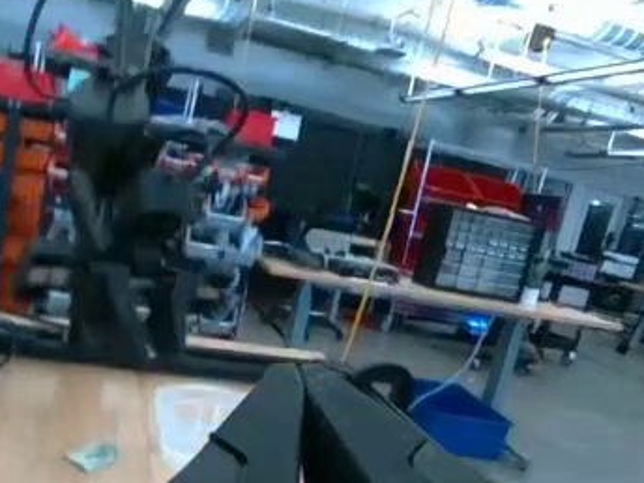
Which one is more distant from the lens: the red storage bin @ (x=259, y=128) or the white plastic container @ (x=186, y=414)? the red storage bin
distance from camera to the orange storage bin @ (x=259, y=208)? 235.6 cm
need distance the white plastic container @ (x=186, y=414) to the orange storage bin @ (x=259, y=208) 184.6 cm
